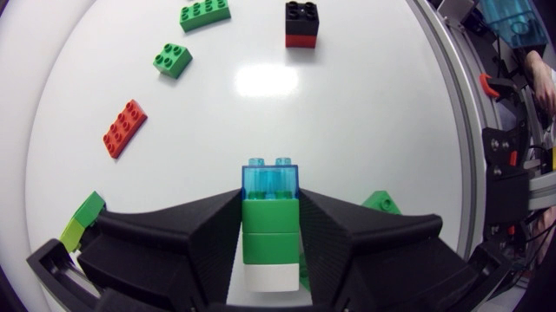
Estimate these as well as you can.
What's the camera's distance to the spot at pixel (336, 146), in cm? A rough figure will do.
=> 16 centimeters
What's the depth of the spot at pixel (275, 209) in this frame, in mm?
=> 101 millimeters
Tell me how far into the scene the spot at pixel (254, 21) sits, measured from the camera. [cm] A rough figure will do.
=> 20 centimeters
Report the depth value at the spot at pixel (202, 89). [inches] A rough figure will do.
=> 7 inches
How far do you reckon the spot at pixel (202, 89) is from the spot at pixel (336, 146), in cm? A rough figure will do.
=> 14 centimeters
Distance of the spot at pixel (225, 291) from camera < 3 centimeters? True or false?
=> false
